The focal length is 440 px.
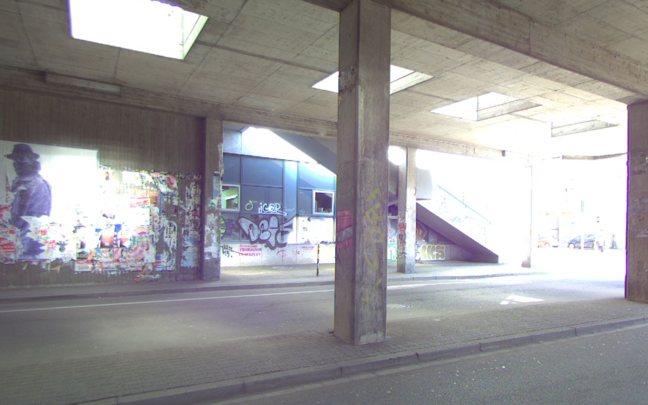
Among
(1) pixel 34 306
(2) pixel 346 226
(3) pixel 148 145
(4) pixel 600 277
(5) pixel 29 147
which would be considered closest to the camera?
(2) pixel 346 226

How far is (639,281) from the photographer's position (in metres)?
8.54

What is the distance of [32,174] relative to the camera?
1092cm

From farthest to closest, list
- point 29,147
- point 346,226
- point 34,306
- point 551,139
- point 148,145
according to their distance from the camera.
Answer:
point 551,139, point 148,145, point 29,147, point 34,306, point 346,226

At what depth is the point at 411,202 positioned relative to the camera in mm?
15887

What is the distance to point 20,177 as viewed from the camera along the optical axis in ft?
35.4

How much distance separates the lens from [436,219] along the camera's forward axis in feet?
64.6

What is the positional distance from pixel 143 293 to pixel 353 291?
6.81 m

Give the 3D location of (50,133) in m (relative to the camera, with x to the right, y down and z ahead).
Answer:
(-6.56, -1.58, 11.12)

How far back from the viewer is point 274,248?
681 inches

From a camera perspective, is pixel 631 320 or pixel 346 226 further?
pixel 631 320

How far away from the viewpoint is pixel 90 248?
1134 cm

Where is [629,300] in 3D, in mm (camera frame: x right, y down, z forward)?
(6058, 1860, 8156)

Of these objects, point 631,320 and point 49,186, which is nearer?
point 631,320

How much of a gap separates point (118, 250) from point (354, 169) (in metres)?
8.72

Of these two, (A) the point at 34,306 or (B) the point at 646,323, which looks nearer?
(B) the point at 646,323

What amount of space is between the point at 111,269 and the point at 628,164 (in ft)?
40.9

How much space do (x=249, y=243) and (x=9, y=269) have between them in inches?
303

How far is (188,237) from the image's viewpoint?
40.8ft

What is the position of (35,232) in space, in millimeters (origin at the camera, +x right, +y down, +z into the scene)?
(-6830, 708, 10871)

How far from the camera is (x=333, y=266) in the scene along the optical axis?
5516mm

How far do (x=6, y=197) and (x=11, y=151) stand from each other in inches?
41.0

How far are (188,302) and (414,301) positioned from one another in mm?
4519
